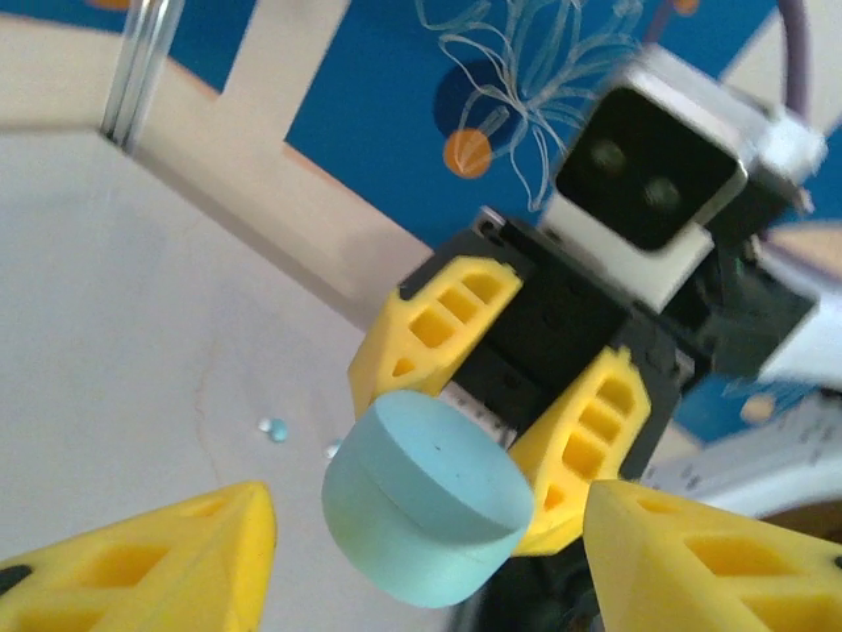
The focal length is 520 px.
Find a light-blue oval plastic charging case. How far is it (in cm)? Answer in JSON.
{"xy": [428, 503], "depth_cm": 9.0}
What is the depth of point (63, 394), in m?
0.404
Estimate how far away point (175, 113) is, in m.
0.761
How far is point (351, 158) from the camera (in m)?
0.711
